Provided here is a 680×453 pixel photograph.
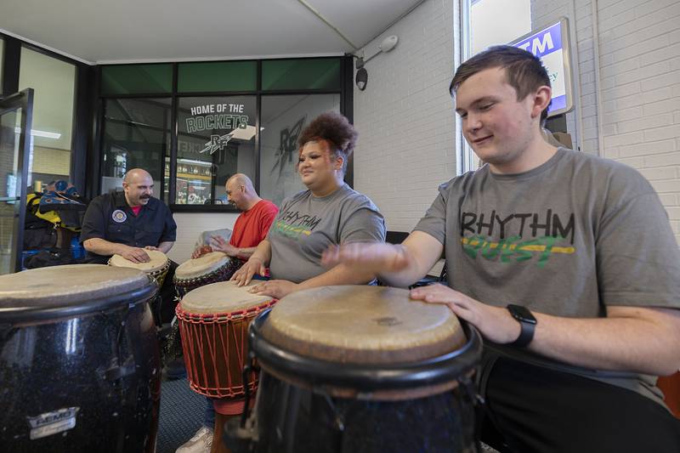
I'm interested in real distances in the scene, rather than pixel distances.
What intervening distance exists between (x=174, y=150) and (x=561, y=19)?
4.45 m

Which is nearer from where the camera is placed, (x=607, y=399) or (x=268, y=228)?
(x=607, y=399)

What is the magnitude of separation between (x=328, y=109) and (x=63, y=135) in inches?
138

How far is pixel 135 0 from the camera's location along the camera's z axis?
10.7ft

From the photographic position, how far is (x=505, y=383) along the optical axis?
82cm

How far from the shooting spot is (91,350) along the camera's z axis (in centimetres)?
85

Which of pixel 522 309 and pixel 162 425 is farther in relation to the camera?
pixel 162 425

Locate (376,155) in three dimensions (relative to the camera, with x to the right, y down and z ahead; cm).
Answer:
(44, -84, 395)

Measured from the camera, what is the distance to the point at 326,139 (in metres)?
1.61

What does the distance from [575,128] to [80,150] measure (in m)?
5.54

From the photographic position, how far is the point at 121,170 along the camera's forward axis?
470 cm

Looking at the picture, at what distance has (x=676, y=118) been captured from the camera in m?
1.71

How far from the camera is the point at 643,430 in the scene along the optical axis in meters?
0.65

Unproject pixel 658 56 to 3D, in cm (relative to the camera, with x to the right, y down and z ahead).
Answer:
(169, -90, 178)

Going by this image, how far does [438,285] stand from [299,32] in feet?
13.1

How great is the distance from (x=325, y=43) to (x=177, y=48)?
6.26ft

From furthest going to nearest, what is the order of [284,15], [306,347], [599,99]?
1. [284,15]
2. [599,99]
3. [306,347]

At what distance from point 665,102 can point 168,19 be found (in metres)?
4.31

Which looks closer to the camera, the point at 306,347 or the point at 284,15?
the point at 306,347

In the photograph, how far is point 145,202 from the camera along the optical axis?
114 inches

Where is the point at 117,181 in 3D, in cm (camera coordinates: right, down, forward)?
(-314, -64, 472)

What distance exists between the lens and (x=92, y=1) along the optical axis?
3.29 m

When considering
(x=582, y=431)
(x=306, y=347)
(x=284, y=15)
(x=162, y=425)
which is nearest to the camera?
(x=306, y=347)
